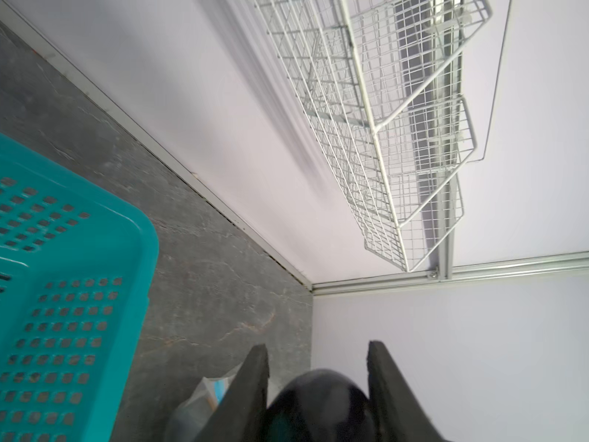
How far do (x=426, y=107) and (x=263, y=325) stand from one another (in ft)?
1.513

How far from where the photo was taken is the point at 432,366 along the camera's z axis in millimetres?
603

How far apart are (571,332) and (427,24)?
0.705 meters

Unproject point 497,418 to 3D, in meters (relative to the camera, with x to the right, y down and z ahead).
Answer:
(0.440, 0.399, 0.511)

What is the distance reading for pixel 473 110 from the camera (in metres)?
0.293

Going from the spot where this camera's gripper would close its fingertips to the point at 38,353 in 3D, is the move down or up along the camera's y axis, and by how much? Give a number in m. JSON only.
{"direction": "down", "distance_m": 0.046}

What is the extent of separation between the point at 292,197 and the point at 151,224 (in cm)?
28.6

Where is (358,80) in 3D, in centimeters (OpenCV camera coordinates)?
(3.3, -6.6, 12.3)

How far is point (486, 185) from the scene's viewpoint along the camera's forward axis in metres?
0.397

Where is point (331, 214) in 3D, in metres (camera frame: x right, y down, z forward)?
(0.079, -0.012, 0.519)

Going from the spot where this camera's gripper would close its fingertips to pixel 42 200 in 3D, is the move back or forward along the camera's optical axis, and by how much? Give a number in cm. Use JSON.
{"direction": "forward", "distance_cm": 9.4}

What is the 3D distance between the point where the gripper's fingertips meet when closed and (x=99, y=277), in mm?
214

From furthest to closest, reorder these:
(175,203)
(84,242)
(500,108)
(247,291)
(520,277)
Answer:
(520,277), (247,291), (175,203), (500,108), (84,242)

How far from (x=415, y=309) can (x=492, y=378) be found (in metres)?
0.207

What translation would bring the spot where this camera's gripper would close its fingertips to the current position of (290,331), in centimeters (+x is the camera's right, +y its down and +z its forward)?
(-1.4, 20.3, 52.0)

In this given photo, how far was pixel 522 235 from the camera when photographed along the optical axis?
20.06 inches

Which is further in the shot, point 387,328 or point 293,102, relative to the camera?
point 387,328

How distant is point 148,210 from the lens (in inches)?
13.46

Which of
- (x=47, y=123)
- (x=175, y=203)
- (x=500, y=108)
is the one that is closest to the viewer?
(x=47, y=123)

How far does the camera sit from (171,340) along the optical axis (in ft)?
1.113

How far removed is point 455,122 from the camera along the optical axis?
281 mm

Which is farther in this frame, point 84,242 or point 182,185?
point 182,185

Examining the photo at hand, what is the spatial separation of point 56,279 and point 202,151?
23.7 cm

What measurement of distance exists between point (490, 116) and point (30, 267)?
1.672ft

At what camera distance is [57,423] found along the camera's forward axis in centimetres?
17.8

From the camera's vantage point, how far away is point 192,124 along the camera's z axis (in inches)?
14.43

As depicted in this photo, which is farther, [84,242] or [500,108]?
[500,108]
